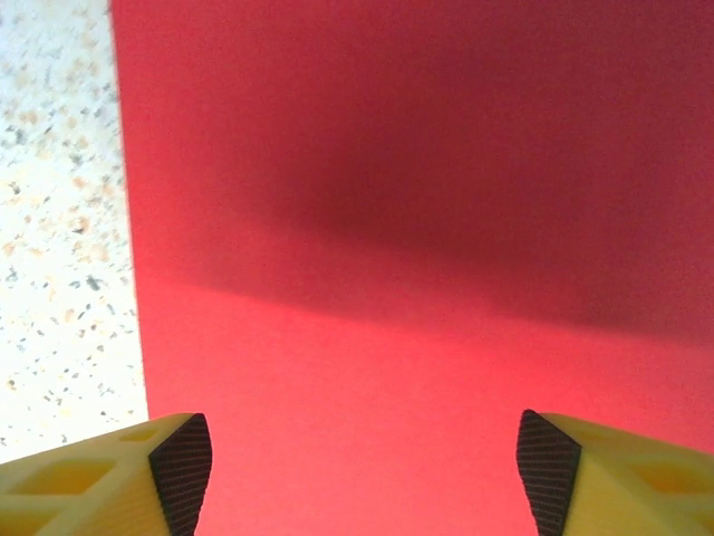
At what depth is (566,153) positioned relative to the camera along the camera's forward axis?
107mm

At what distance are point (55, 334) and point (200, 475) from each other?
0.279ft

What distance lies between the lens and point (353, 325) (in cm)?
12.6

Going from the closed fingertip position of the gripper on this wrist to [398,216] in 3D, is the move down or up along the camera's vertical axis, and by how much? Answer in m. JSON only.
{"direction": "up", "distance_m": 0.049}

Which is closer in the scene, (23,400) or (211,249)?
(211,249)

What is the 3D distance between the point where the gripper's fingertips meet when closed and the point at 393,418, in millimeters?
41

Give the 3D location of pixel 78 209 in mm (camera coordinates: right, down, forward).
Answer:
(-81, -18, 126)

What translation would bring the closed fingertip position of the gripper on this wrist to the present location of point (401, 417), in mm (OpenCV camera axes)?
(11, 9, 39)

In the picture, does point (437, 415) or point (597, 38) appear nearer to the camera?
point (597, 38)

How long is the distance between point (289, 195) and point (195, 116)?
0.03 metres

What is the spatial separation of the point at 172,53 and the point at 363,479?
0.14 meters

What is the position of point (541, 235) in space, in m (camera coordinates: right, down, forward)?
(0.047, -0.010, 0.113)

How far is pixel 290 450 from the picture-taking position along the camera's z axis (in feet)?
0.46

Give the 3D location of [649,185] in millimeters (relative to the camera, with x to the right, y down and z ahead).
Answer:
(72, -21, 106)

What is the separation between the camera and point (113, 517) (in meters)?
0.06

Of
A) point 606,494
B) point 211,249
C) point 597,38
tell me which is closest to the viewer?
point 606,494

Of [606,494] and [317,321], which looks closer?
[606,494]

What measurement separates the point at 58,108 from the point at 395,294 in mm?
106

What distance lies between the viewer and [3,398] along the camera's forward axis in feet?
0.49

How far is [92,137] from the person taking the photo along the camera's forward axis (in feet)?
0.39

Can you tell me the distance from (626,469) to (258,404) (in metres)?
0.10

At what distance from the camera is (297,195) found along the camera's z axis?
0.385 feet

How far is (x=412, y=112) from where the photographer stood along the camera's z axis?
0.355 feet

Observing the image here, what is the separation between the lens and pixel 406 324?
124 millimetres

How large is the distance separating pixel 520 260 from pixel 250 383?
87 mm

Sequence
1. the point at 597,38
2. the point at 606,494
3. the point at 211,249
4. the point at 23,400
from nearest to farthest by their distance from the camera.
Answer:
the point at 606,494, the point at 597,38, the point at 211,249, the point at 23,400

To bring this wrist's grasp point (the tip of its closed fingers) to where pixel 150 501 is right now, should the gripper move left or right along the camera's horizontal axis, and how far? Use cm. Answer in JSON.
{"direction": "left", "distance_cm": 3.4}
